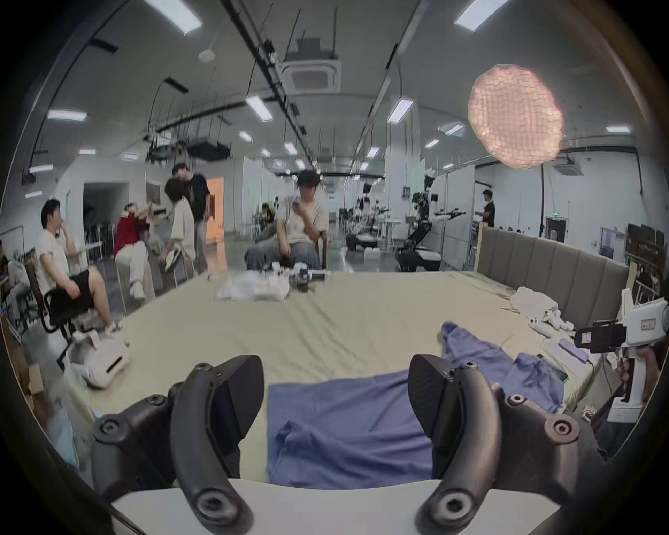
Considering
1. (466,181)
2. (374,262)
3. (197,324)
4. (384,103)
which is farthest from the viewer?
(384,103)

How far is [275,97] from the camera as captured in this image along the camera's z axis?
11.057ft

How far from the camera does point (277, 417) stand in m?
0.291

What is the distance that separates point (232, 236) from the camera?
6.565 m

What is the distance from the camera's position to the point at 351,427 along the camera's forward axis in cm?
27.6

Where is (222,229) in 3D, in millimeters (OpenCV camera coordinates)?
(-4250, -1447, 6633)

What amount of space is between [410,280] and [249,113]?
25.414 feet

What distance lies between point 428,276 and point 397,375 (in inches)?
36.76

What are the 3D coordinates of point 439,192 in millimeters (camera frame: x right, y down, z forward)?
(2166, -1564, 3560)

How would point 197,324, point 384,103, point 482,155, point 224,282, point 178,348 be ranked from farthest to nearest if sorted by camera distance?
point 482,155, point 384,103, point 224,282, point 197,324, point 178,348

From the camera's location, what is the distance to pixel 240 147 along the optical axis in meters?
6.179

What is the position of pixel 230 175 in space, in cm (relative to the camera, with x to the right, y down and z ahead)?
(-390.1, -345.8, 616.8)

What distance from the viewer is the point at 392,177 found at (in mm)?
5688

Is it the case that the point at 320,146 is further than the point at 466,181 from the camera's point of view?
Yes

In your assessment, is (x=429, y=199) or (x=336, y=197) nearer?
(x=429, y=199)

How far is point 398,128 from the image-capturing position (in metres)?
5.296

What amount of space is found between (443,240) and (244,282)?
3742 millimetres

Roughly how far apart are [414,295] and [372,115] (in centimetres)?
670.2

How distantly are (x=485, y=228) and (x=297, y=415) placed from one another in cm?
156.3

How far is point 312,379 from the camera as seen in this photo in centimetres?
39.9

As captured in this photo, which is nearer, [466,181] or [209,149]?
[466,181]

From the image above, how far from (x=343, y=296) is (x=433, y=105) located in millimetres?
7745

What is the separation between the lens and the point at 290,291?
90.5 centimetres
